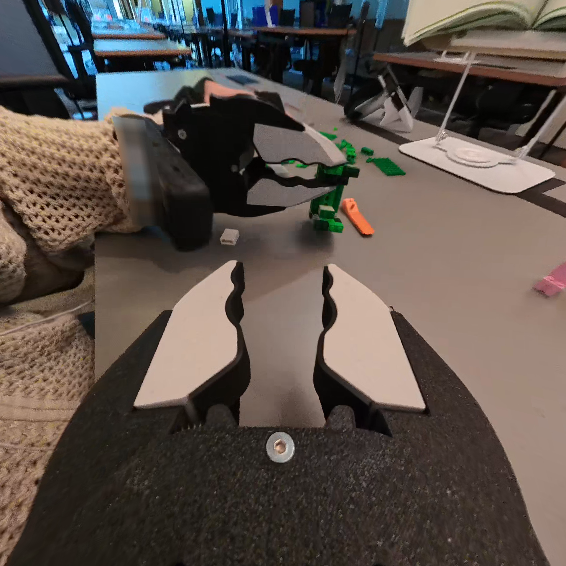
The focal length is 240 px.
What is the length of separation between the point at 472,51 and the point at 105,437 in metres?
0.588

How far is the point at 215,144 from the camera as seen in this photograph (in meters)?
0.178

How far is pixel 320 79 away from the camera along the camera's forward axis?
2.947 metres

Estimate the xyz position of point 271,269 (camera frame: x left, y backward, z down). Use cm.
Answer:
(1.2, -24.7, -1.4)

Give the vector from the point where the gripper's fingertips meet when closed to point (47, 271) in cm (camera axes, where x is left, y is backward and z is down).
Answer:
(27.2, -13.1, -0.4)

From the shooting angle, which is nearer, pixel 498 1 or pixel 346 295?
pixel 346 295

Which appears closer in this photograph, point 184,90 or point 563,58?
point 184,90

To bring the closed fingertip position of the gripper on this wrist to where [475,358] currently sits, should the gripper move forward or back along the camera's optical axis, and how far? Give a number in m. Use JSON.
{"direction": "forward", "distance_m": 0.042}

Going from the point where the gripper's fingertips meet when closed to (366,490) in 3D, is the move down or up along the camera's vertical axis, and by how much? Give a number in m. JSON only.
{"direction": "down", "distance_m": 0.048}

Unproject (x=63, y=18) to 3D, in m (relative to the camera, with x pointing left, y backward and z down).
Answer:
(2.575, -2.786, -3.104)

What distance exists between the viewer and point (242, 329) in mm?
199

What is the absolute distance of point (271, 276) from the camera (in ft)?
0.789

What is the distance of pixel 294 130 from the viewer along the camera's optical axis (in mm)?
185

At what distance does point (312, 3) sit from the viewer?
3.325 m

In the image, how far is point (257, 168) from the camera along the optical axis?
217 mm

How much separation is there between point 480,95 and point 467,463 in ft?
6.511

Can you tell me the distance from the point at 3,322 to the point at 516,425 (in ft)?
1.242

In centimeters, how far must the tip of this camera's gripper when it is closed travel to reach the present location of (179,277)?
13.9

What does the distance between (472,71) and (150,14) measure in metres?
6.527

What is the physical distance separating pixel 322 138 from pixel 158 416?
216 millimetres

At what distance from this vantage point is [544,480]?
136 millimetres

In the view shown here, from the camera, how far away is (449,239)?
28.7 cm

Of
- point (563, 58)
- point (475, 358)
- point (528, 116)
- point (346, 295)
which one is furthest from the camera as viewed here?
point (528, 116)

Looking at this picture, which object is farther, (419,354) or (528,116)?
(528,116)

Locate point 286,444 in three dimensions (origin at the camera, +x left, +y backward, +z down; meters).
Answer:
(-0.001, -0.051, 0.035)

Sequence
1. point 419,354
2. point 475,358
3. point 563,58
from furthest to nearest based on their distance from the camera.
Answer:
point 563,58
point 475,358
point 419,354

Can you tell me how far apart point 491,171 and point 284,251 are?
1.377ft
